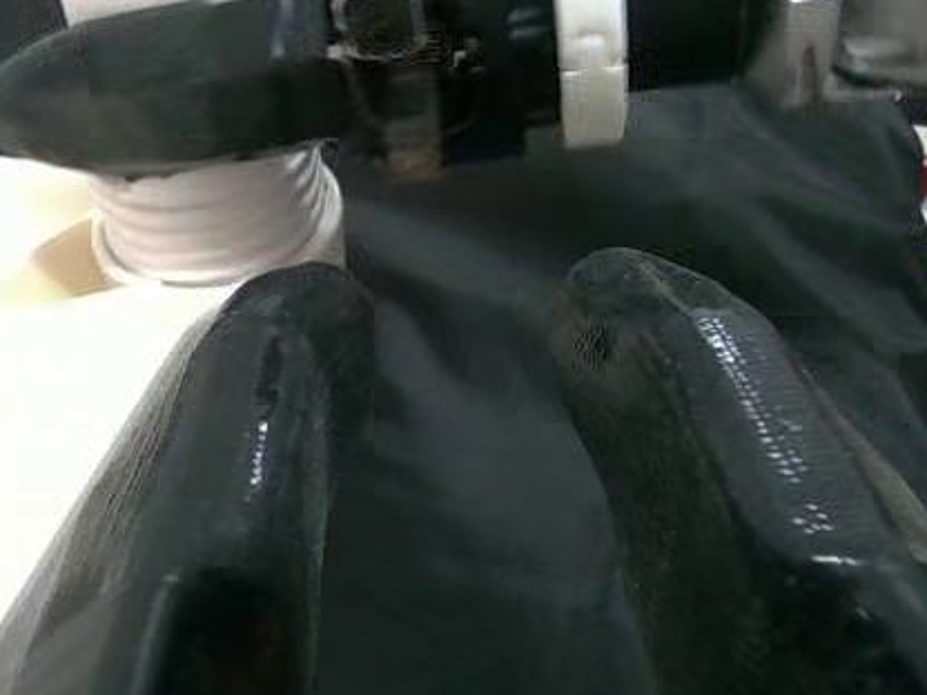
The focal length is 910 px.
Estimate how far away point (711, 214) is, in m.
0.249
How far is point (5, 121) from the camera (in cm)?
13.9
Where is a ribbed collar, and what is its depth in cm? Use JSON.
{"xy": [208, 212], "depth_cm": 15.5}
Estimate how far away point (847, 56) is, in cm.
13.2
